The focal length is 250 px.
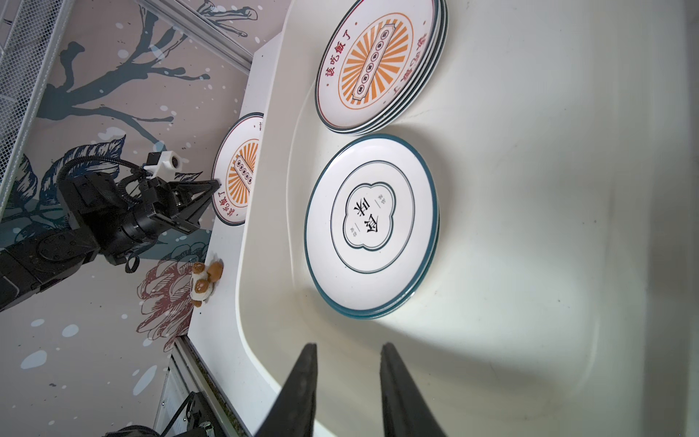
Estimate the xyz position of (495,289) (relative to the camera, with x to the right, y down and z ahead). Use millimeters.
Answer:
(114, 54, 189)

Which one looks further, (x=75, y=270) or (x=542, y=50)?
(x=75, y=270)

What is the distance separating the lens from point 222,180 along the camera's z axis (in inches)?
17.73

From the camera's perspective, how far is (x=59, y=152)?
482 millimetres

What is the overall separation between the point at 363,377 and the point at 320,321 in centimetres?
8.8

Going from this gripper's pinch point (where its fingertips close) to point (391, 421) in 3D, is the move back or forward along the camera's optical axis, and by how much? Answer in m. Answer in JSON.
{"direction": "back", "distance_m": 0.025}

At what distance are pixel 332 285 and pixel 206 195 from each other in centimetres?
29.6

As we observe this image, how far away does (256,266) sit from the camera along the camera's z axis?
0.300 metres

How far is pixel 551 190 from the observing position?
0.577ft

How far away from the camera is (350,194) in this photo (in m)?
0.301

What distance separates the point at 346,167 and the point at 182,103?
0.557 metres

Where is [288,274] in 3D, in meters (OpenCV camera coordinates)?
(-0.079, 0.075, 0.329)

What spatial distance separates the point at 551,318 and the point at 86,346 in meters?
0.815

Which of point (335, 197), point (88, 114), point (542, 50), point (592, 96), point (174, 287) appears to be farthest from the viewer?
point (174, 287)

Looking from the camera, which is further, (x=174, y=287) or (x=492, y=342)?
(x=174, y=287)

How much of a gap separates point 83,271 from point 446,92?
746 mm

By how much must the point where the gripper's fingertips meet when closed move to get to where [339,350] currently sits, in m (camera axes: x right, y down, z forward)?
(-0.008, 0.087, 0.172)

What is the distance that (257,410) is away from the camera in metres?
0.364

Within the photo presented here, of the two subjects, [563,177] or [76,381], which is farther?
[76,381]

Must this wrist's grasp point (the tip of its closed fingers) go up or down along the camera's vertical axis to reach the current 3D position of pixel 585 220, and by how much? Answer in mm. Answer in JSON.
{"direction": "up", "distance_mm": 47}

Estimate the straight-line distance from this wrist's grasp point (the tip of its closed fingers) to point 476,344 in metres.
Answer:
0.146

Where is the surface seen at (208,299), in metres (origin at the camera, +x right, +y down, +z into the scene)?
(-0.315, 0.180, 0.555)

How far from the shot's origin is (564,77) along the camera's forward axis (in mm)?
183

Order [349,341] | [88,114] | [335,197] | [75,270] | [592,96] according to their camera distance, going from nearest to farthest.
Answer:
[592,96] < [349,341] < [335,197] < [75,270] < [88,114]

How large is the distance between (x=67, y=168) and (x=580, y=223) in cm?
77.2

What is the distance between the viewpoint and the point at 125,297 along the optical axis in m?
0.568

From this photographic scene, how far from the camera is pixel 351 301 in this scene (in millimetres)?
260
